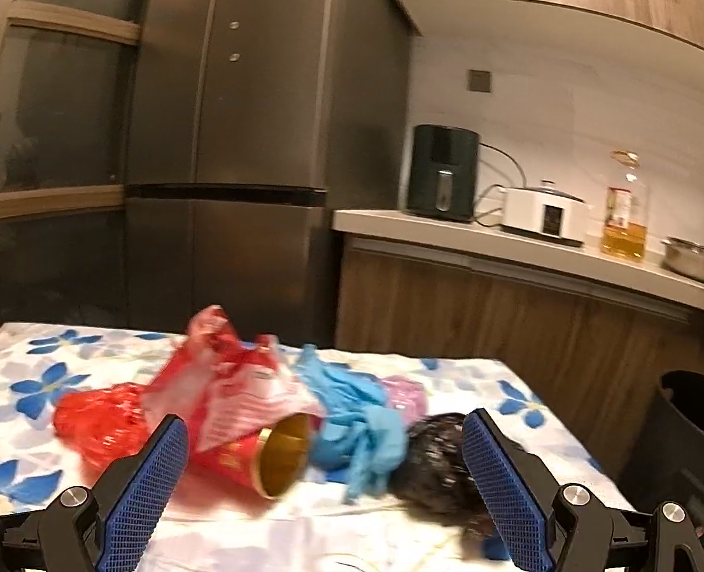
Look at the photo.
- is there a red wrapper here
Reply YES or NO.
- YES
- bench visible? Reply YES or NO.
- NO
